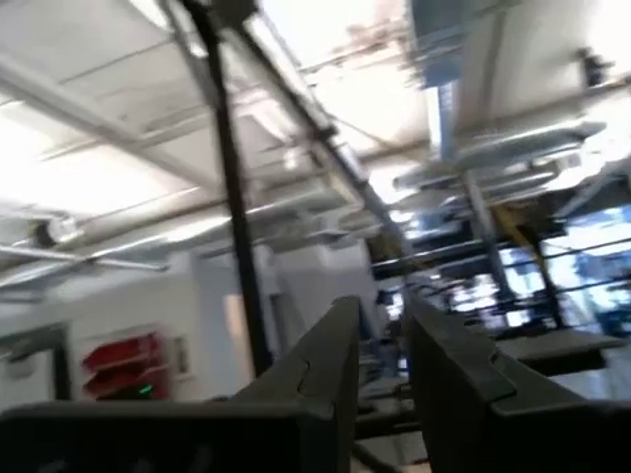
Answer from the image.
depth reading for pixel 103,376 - 5.16 m
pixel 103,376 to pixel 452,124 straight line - 4.80 m
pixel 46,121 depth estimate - 2.92 m
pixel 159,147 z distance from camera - 3.49 m
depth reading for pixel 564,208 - 5.32 m
